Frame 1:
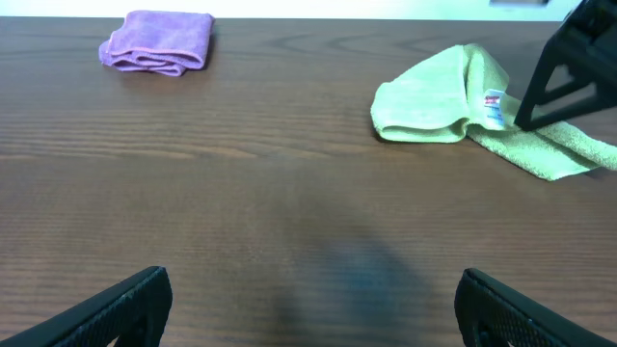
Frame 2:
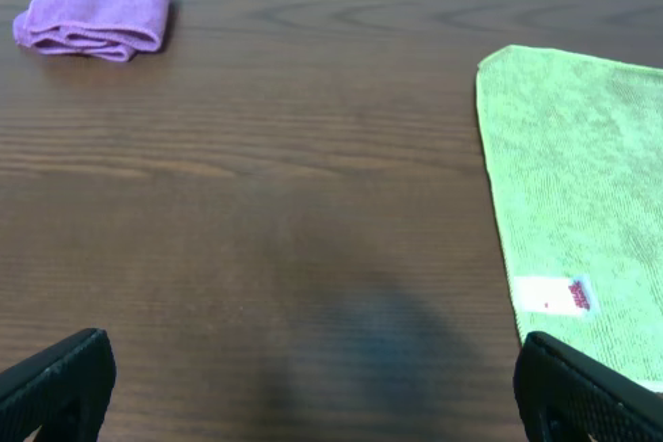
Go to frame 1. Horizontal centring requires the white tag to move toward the left.
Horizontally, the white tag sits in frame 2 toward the right.
